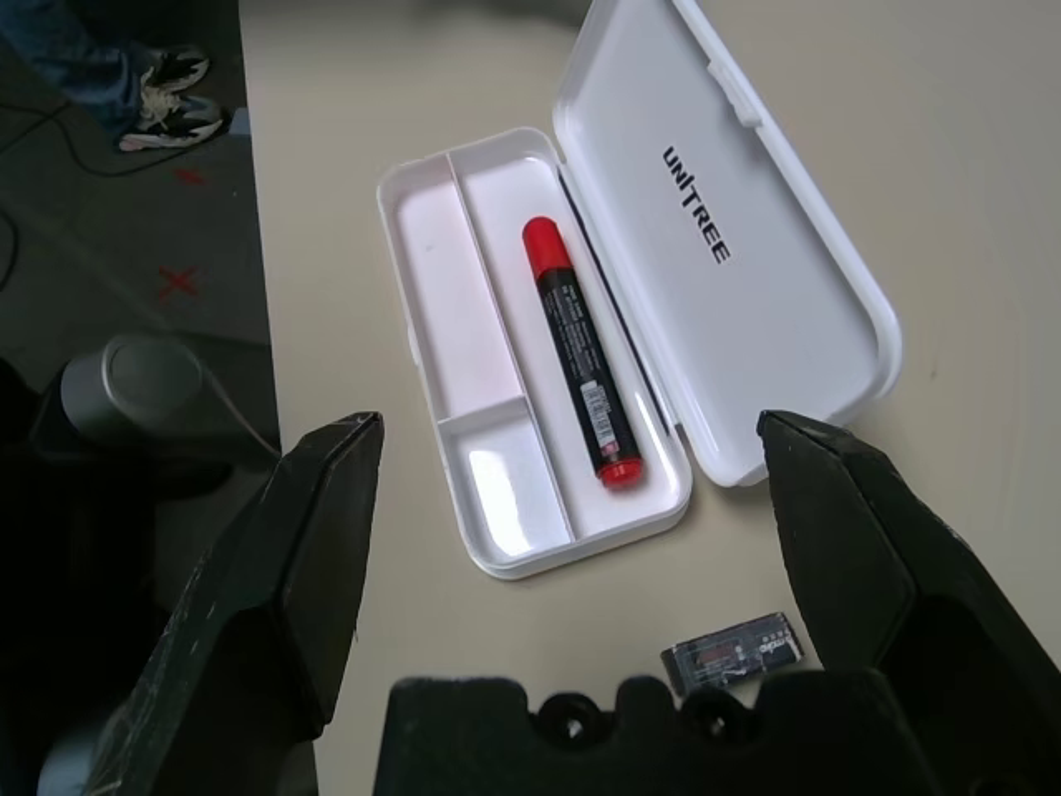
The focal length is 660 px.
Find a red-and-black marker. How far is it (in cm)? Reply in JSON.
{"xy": [599, 407], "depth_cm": 24.1}
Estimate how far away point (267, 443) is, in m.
0.486
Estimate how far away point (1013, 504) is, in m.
0.224
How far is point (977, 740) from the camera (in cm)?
6.9
